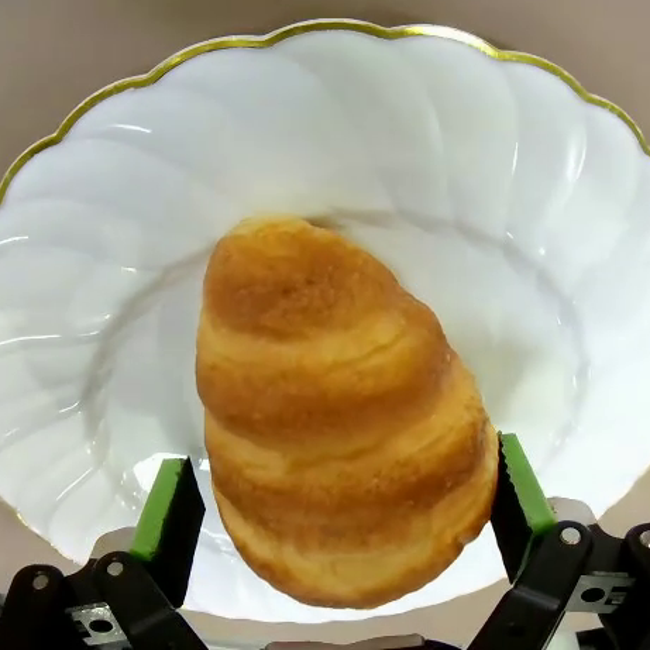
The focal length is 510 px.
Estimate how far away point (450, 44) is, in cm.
7.3
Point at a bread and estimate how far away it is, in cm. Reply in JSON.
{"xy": [350, 439], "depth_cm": 8.8}
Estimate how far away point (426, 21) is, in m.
0.083
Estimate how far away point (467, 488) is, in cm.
10.0
